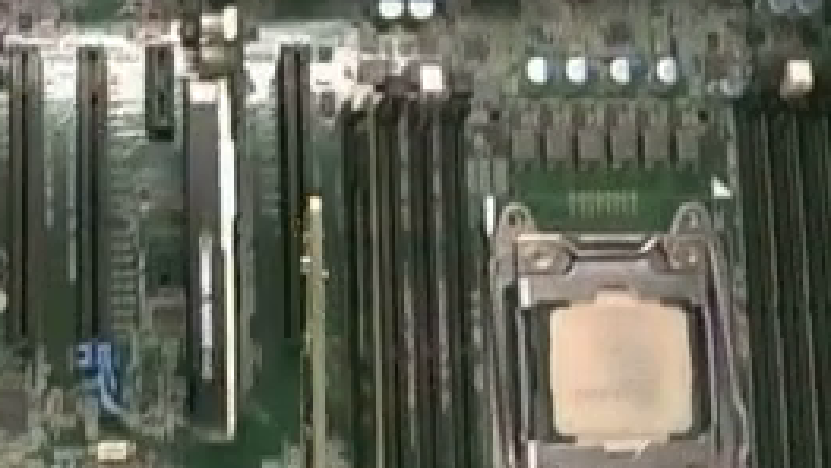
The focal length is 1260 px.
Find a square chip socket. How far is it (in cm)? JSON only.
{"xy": [617, 412], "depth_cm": 37.4}
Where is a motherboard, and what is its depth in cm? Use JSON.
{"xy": [371, 286], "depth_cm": 38.0}
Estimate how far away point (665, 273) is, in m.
0.382
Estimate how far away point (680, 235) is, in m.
0.384
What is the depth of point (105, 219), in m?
0.377
